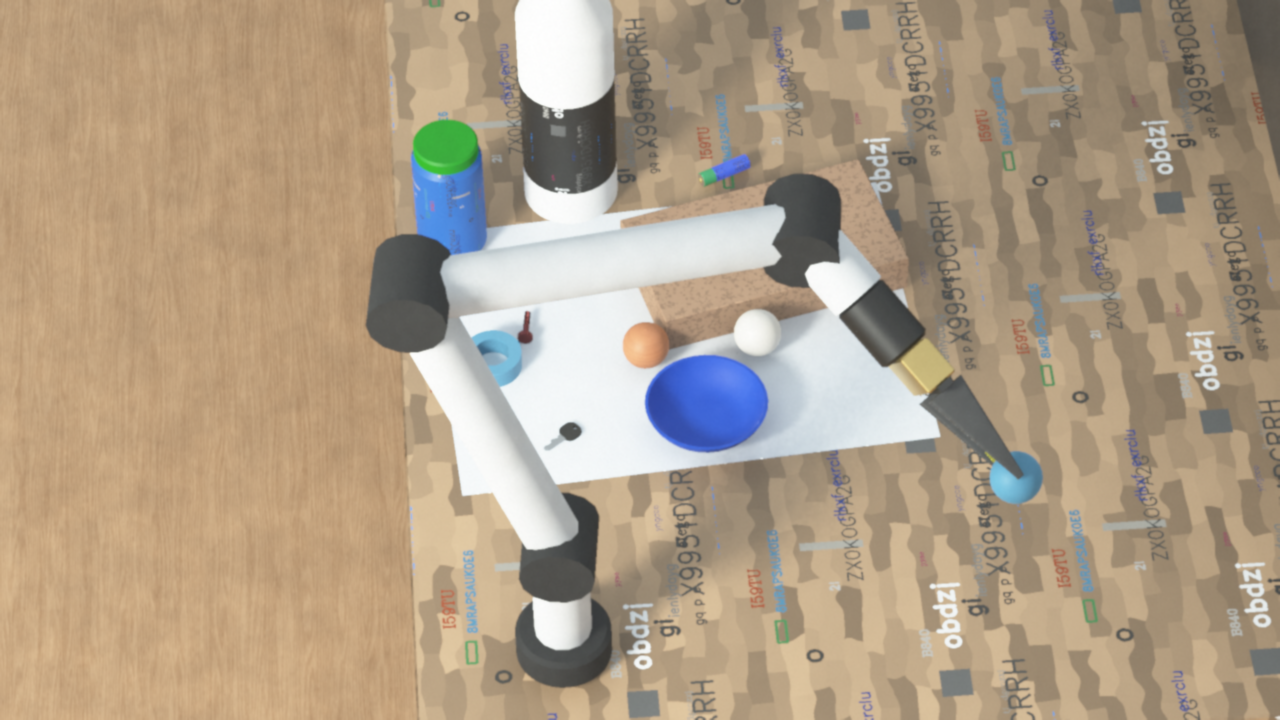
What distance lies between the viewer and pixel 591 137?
3746mm

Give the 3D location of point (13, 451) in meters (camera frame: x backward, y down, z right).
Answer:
(-4.797, 0.108, -0.738)

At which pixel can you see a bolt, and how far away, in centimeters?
[525, 334], 372.0 centimeters

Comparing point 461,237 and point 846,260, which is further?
point 461,237

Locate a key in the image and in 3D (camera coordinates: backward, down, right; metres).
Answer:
[564,435], at (-3.655, 0.068, -0.068)

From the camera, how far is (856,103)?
3.923m

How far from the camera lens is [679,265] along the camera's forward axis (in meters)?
3.223

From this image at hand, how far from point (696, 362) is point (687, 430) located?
6.7cm

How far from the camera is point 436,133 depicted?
3718 mm

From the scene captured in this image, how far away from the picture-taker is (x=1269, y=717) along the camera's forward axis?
345.1 centimetres

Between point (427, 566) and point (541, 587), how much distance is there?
0.214 m

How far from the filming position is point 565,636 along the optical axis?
344.8 cm

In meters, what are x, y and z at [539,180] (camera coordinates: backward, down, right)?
(-3.796, -0.167, -0.094)

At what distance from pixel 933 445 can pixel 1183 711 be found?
1.162 feet

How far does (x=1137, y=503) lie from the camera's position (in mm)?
3600

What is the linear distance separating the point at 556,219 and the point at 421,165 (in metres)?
0.175

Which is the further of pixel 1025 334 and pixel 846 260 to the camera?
pixel 1025 334

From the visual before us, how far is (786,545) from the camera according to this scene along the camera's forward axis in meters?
3.575
